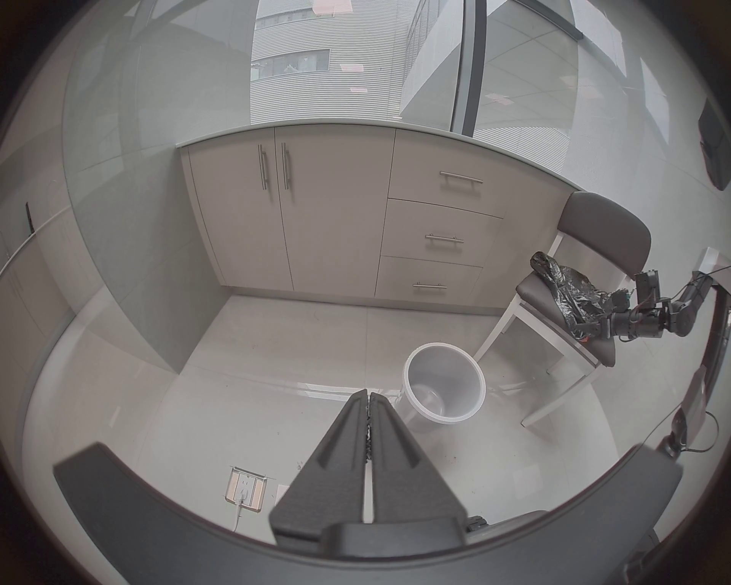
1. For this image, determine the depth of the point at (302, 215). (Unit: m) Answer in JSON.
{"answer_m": 0.659}
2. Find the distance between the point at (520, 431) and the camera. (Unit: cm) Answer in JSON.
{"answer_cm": 52.9}
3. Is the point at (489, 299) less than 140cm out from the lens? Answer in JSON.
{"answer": true}
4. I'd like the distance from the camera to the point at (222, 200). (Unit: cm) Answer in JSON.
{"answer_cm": 60.6}
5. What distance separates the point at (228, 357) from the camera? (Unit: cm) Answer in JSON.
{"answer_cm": 70.2}
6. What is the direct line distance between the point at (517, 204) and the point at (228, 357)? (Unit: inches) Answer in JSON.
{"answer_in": 51.0}
